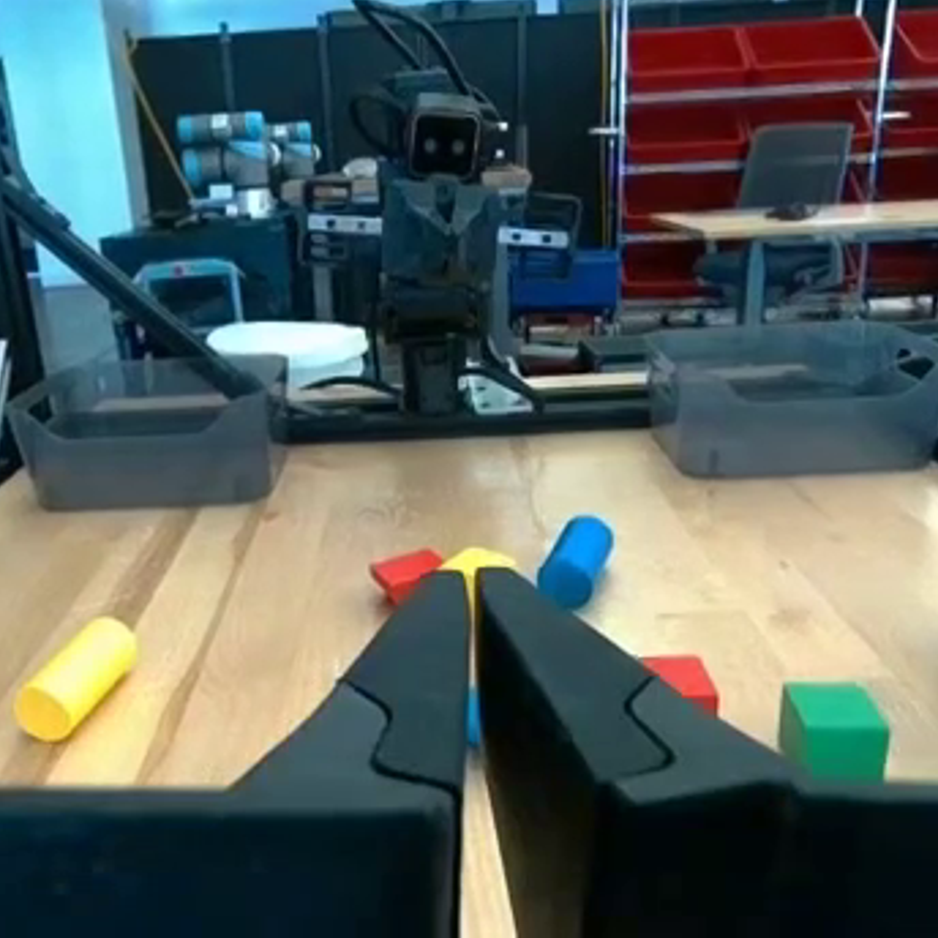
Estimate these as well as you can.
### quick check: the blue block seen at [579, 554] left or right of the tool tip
right

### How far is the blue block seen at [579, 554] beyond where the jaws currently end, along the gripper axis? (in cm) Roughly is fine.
33

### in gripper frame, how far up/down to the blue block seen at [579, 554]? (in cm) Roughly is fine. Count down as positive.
16

